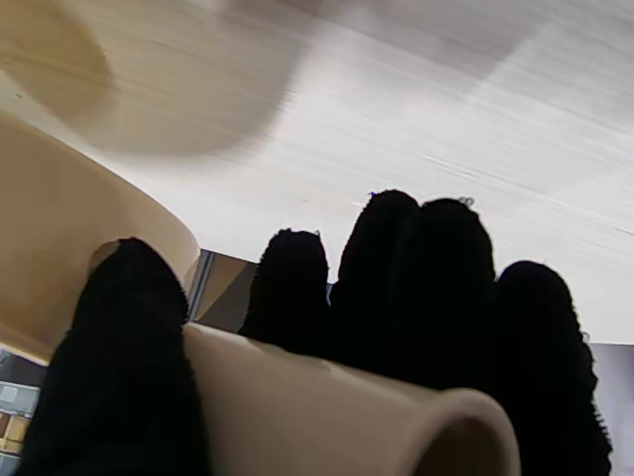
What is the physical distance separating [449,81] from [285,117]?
3.03 inches

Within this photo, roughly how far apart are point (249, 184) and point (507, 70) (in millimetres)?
200

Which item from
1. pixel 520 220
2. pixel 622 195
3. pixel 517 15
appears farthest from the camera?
pixel 520 220

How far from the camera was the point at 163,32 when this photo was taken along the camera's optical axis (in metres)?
0.166

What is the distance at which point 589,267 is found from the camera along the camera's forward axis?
291mm

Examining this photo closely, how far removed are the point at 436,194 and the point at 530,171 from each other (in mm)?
58

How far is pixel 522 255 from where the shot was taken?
11.91 inches

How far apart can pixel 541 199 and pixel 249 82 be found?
0.136m

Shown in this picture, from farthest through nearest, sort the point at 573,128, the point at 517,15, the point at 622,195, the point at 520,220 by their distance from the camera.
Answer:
the point at 520,220, the point at 622,195, the point at 573,128, the point at 517,15

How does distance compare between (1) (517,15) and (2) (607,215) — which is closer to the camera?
(1) (517,15)

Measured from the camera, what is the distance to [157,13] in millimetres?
156

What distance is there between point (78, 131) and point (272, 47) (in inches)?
7.16

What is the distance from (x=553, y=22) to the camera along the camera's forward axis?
112 mm

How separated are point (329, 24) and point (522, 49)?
0.173 feet

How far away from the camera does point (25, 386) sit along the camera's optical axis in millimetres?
737

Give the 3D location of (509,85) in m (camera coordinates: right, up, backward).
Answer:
(0.057, 0.045, -0.139)

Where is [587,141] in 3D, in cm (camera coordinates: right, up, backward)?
(9.0, 3.2, -15.6)

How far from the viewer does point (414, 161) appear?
0.209m

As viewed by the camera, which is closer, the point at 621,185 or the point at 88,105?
the point at 621,185

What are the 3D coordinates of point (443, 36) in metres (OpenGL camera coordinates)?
(0.034, 0.054, -0.127)

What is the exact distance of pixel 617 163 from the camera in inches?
6.46

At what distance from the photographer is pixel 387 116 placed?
0.587 feet
